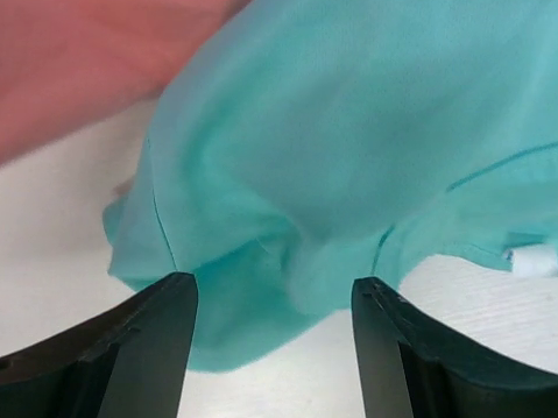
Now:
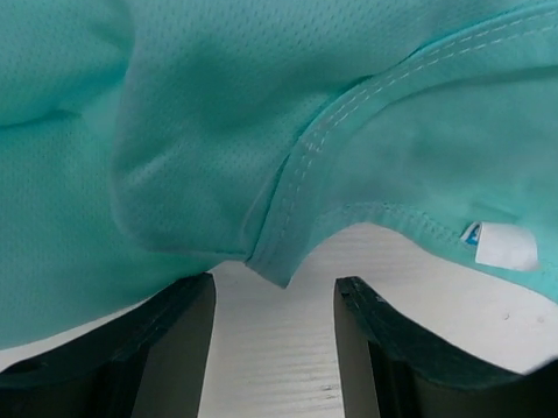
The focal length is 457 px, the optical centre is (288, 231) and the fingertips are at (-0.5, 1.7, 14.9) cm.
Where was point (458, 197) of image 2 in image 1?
[496, 232]
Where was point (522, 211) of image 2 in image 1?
[547, 232]
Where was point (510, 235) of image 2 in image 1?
[537, 254]
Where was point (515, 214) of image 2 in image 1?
[542, 234]
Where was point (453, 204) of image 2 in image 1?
[494, 236]
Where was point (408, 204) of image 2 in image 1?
[461, 242]
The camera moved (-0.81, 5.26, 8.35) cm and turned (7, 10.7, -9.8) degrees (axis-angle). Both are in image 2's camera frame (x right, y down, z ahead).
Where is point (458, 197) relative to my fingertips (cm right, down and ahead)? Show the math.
In image 1: (496, 232)
Lens distortion: small
Corrected for the turn = (496, 232) rotated by (-7, -10.7, 9.8) degrees = (394, 313)
Parallax in y = 313 - 197 = 116 px
Pixels from centre = 313 - 231 = 82 px
Depth = (focal length * move down - pixels from centre * move ahead) / parallax = (457 * 5.26 - 82 * 8.35) / 116 = (2403.82 - 684.7) / 116 = 1719.12 / 116 = 14.8 cm
Right of the camera = (x - centre x) * depth / focal length = (458 - 288) * 14.8 / 457 = 5.5 cm
Down from the camera = (y - centre y) * depth / focal length = (197 - 231) * 14.8 / 457 = -1.1 cm
Offset = (right, down, depth) - fingertips = (5.5, -1.1, 14.8) - (-0.5, 1.7, 14.9) = (6.0, -2.8, -0.1) cm
If I closed now, would that point be between the fingertips? no
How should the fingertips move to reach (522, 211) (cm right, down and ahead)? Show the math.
In image 1: (547, 232)
Lens distortion: small
Corrected for the turn = (547, 232) rotated by (-7, -10.7, 9.8) degrees = (439, 320)
Parallax in y = 320 - 211 = 109 px
Pixels from centre = 320 - 231 = 89 px
Depth = (focal length * move down - pixels from centre * move ahead) / parallax = (457 * 5.26 - 89 * 8.35) / 109 = (2403.82 - 743.15) / 109 = 1660.67 / 109 = 15.2 cm
Right of the camera = (x - centre x) * depth / focal length = (522 - 288) * 15.2 / 457 = 7.8 cm
Down from the camera = (y - centre y) * depth / focal length = (211 - 231) * 15.2 / 457 = -0.7 cm
Offset = (right, down, depth) - fingertips = (7.8, -0.7, 15.2) - (-0.5, 1.7, 14.9) = (8.3, -2.4, 0.3) cm
If I closed now, would that point be between the fingertips? no
